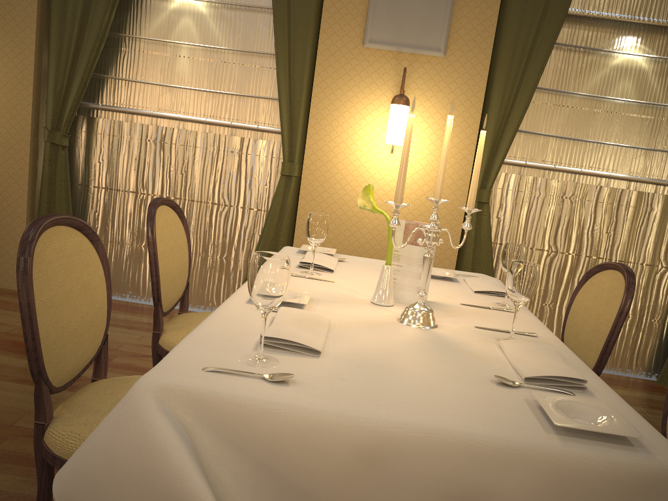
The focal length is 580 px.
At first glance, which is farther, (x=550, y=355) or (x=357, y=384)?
(x=550, y=355)

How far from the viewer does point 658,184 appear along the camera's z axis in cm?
381

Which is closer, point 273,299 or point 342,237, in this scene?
point 273,299

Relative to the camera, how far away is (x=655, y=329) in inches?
155

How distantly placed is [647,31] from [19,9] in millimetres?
4064

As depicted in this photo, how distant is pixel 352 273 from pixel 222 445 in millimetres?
1305

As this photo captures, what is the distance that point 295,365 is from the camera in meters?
1.22

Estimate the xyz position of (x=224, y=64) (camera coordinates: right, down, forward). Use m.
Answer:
(-0.75, -1.26, 3.94)

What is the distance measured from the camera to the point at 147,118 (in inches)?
159

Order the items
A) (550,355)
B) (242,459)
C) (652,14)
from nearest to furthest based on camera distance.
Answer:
1. (242,459)
2. (550,355)
3. (652,14)

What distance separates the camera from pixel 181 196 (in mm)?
4052

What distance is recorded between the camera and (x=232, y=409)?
1032mm

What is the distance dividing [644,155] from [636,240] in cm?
57

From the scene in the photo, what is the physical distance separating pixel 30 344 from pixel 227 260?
2.75 metres

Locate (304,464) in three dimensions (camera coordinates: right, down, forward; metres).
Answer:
(-0.05, 0.38, 1.03)

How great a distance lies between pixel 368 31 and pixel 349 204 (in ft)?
3.55

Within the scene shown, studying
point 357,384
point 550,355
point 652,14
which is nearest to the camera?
point 357,384

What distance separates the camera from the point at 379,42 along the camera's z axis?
361 cm

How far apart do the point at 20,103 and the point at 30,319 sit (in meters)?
3.08

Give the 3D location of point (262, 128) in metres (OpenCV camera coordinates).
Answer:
(-0.48, -0.82, 3.92)

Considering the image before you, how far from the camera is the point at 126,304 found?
159 inches

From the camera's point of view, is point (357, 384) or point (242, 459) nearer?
point (242, 459)

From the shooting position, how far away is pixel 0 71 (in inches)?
150
